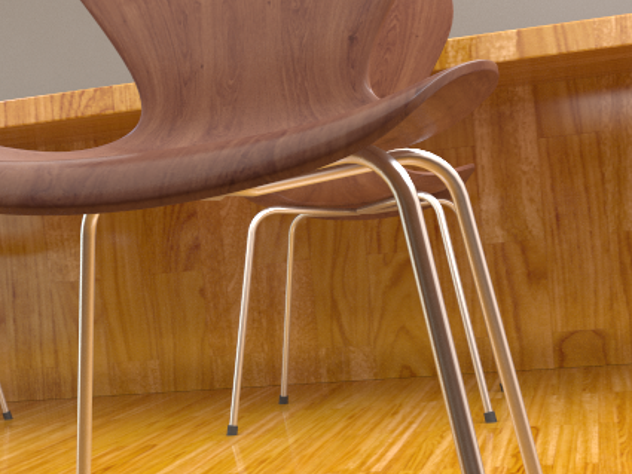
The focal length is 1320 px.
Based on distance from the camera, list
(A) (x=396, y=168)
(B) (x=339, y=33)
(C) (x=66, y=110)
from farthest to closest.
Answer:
(C) (x=66, y=110)
(B) (x=339, y=33)
(A) (x=396, y=168)

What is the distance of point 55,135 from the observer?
266 centimetres

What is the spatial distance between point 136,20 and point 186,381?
71.9 inches

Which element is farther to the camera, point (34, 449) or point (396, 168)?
point (34, 449)

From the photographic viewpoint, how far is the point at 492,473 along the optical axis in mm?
1607

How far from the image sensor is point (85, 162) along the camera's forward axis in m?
0.76

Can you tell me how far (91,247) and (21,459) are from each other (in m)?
1.05

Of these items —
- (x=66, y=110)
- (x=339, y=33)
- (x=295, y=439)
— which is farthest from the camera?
(x=66, y=110)

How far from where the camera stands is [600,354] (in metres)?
2.64

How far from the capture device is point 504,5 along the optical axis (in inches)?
107

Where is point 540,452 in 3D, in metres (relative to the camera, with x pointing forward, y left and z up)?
(1.72, -0.29, -0.28)

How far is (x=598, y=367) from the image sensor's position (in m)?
2.61

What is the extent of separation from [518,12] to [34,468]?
1.38 meters

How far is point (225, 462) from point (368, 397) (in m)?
0.65

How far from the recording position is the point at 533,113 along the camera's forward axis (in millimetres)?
2656

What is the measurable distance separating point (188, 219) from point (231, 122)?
70.4 inches

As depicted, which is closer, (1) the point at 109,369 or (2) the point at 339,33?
(2) the point at 339,33

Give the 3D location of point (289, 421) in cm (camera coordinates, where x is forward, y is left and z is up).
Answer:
(221, 4, -31)

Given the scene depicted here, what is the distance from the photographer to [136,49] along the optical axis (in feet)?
3.45

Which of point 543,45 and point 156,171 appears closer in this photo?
point 156,171

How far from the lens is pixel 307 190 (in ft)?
6.93

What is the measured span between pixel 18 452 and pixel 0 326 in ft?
2.76

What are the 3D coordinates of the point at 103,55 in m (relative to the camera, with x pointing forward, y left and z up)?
(2.88, 0.46, 0.39)
